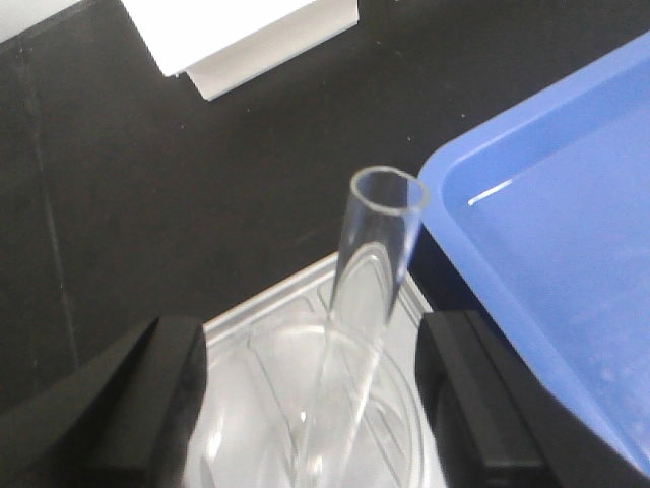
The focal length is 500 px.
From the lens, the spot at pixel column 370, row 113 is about 33.1 cm away.
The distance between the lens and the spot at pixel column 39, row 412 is 7.1 cm.
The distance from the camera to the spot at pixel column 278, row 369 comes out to 26.2 cm.
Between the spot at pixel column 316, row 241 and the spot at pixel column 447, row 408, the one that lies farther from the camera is the spot at pixel column 316, row 241.
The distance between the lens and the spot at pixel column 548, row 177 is 27.5 cm.
